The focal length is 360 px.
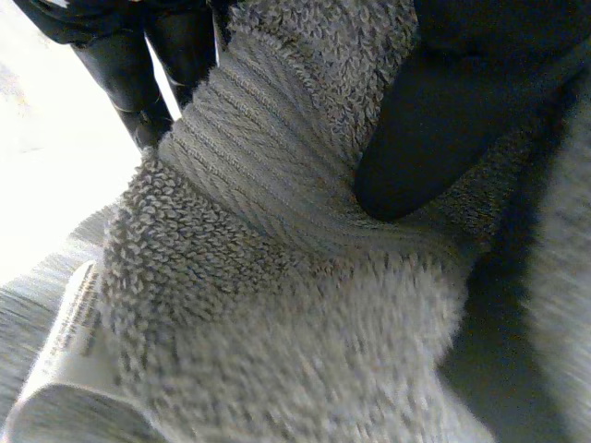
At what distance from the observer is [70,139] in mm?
547

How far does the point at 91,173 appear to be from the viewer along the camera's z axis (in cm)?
40.4

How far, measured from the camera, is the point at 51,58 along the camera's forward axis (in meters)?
0.505

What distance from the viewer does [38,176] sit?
40.7 cm

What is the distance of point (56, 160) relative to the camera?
48.1cm

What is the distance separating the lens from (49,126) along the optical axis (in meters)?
0.524

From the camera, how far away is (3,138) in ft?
1.601

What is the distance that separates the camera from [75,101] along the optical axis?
540 mm

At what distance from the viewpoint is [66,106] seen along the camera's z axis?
1.750 feet

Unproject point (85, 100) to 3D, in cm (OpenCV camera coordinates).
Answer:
(-32.3, -19.1, 55.0)
